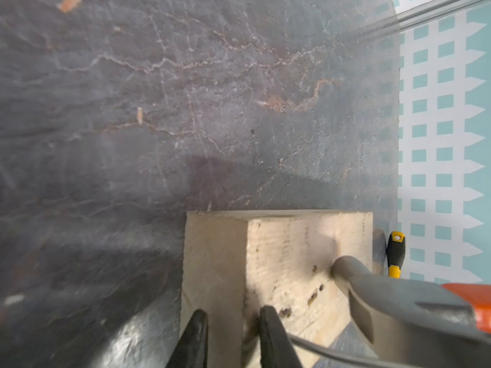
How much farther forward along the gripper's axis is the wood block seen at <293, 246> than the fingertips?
Approx. 2.9 cm
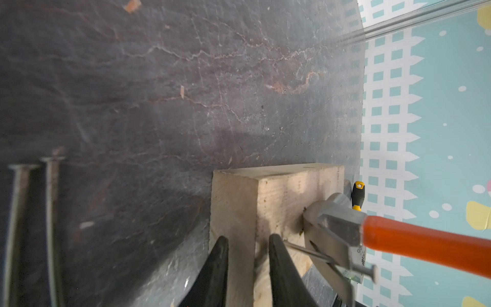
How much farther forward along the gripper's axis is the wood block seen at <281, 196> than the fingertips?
Approx. 2.0 cm
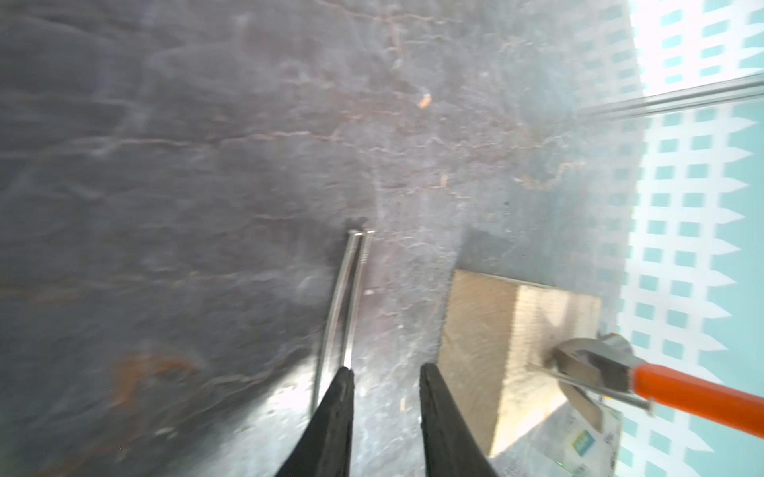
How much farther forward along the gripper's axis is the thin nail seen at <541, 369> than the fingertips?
Approx. 4.1 cm
